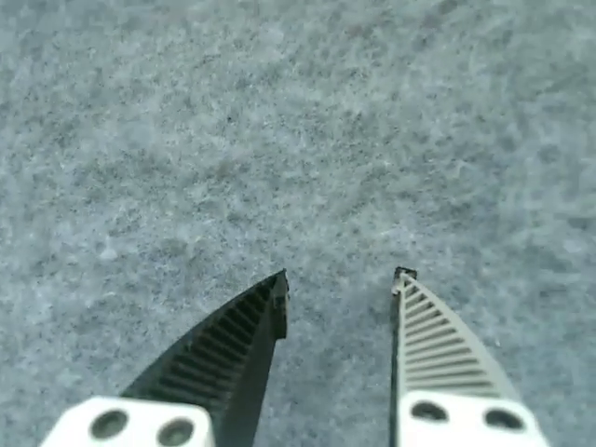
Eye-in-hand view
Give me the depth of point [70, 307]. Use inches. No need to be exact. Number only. 6
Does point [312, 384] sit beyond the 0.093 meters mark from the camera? yes
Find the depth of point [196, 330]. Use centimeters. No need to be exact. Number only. 10
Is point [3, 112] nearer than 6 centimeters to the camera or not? no
